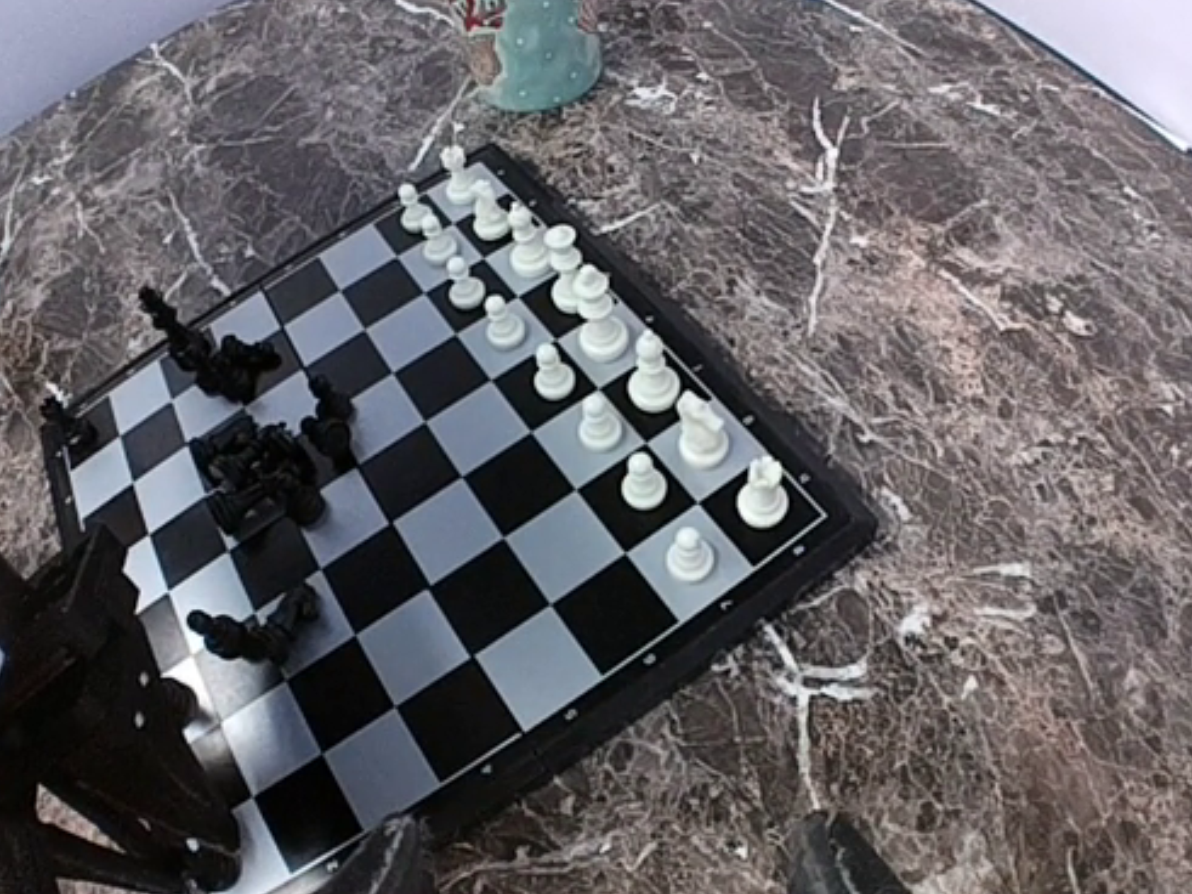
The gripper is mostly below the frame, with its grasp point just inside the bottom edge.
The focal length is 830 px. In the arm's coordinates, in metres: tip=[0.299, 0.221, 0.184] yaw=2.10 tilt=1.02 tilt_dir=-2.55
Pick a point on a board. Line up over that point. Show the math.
Board: at (491, 620)
Going straight down, the gripper lands at: (670, 887)
Offset right in the image ≈ -0.059 m
Offset up in the image ≈ 0.090 m
Image right, in the arm's axes = (cos(yaw), sin(yaw)) = (cos(2.10), sin(2.10)) = (-0.505, 0.863)
Image up, in the arm's axes = (-sin(yaw), cos(yaw)) = (-0.863, -0.505)
Move = offset right × image right + offset up × image up = -0.059 × (-0.505, 0.863) + 0.090 × (-0.863, -0.505) = (-0.048, -0.096) m
New position = tip + move = (0.299, 0.221) + (-0.048, -0.096) = (0.251, 0.125) m
Length of the move = √((-0.048)² + (-0.096)²) = 0.107 m
Already lined up (within 0.02 m)? 0.107 ≥ 0.02, so no
